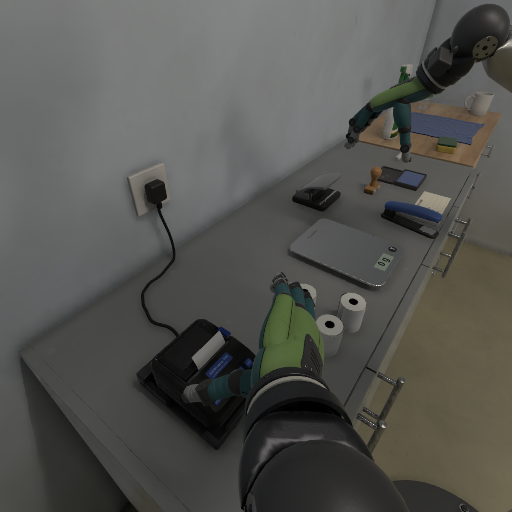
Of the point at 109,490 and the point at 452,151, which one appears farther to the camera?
the point at 452,151

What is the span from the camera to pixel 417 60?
5.864 feet

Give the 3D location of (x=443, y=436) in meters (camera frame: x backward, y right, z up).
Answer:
(-1.211, 0.691, -0.665)

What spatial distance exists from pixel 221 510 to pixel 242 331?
0.856 feet

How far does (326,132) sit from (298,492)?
1.232 meters

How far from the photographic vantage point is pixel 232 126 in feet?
2.553

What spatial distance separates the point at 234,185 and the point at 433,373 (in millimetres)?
1201

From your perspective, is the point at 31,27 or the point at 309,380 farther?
the point at 31,27

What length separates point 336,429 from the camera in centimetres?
18.1

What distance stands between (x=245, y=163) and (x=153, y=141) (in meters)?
0.309

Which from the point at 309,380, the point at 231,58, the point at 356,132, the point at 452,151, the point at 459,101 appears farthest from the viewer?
the point at 459,101

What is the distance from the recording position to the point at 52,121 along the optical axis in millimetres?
467

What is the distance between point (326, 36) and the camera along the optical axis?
0.961 m

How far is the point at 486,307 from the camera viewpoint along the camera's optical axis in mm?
1712

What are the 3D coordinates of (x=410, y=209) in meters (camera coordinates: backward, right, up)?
(-0.820, 0.385, 0.116)

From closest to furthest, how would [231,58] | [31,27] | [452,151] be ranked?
[31,27] → [231,58] → [452,151]

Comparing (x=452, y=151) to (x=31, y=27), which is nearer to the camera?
(x=31, y=27)

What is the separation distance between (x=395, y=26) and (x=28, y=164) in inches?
59.29

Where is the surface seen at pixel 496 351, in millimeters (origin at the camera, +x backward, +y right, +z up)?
(-1501, 1099, -436)

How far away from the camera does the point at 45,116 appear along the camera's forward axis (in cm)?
45.7

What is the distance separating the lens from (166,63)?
0.577 metres

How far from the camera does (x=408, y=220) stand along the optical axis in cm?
86.4

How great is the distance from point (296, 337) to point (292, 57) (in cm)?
85.0
